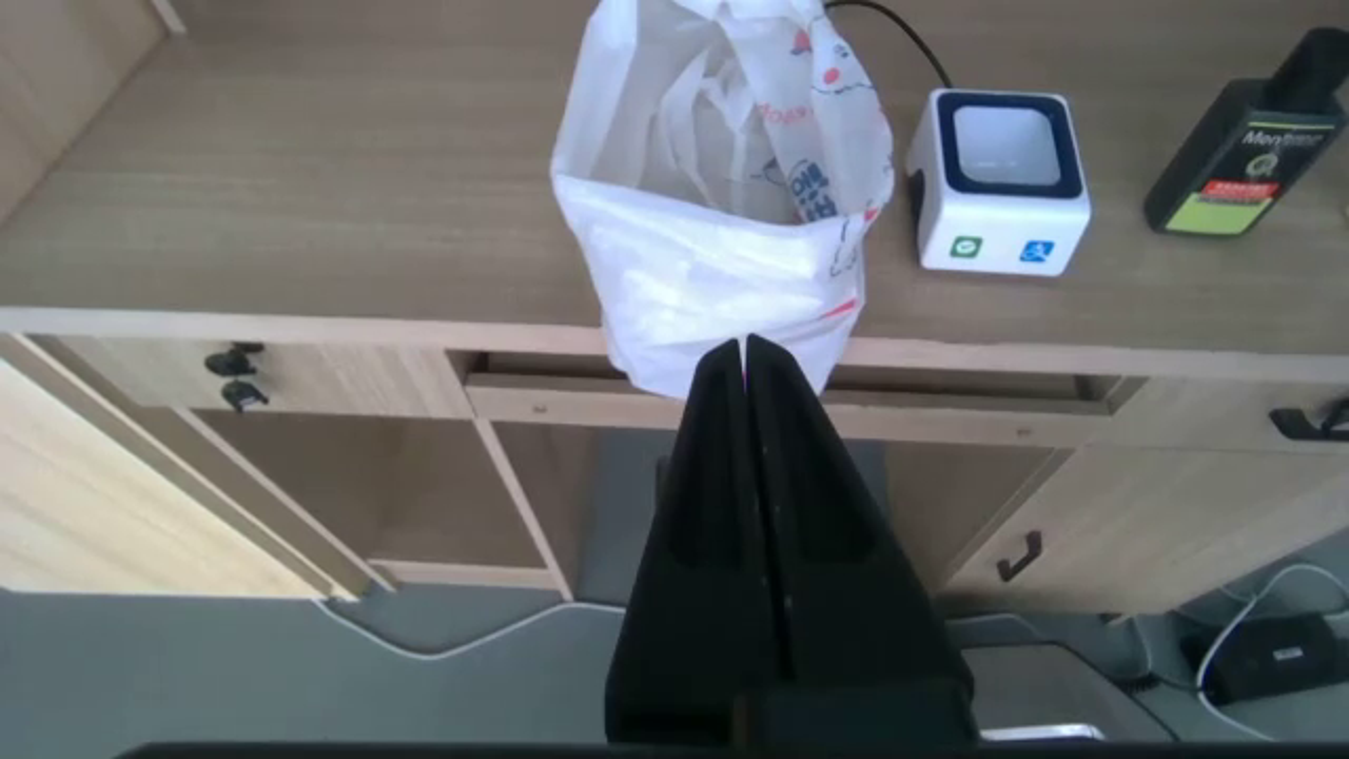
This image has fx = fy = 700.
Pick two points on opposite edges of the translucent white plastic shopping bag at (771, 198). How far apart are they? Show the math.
Physical size ≈ 18.2 cm
Opposite edges: (559, 198), (888, 198)
Apparent size = 888 − 559 = 329 px
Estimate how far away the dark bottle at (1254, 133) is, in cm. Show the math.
Physical size ≈ 7.5 cm
Opposite edges: (1217, 99), (1299, 175)
Apparent size = √((1299 − 1217)² + (175 − 99)²) = 112 px
Depth = focal length × physical size ÷ apparent size = 700 × 7.5 ÷ 112 = 46.9 cm
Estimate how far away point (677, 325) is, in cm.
37.2
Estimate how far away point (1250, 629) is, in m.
1.011
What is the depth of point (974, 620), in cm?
105.4
